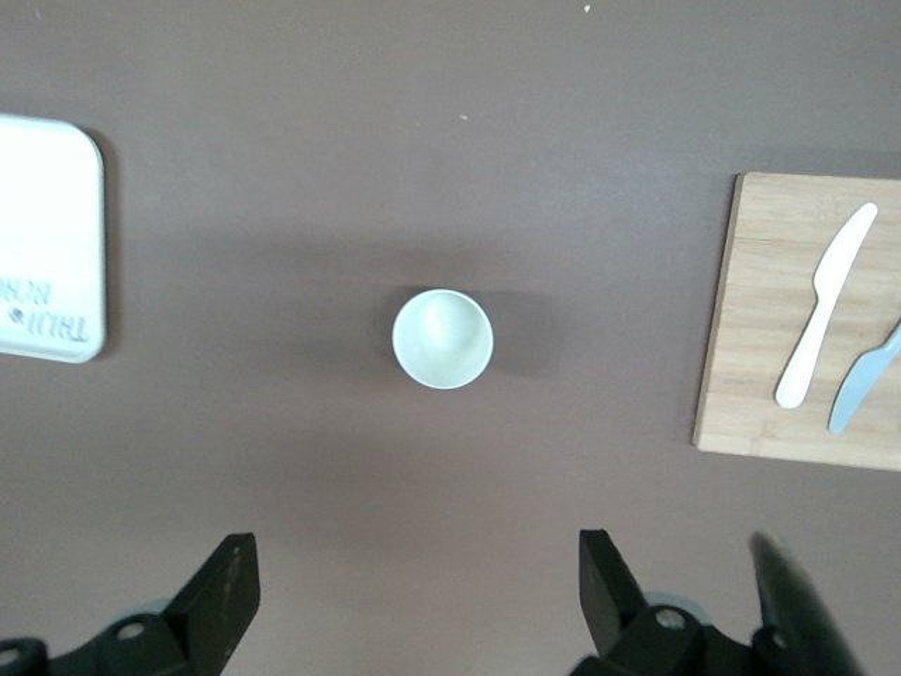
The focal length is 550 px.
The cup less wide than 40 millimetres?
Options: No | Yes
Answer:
No
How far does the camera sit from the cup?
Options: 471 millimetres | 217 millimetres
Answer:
471 millimetres
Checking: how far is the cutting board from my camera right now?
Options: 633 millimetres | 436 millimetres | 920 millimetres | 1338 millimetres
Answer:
436 millimetres
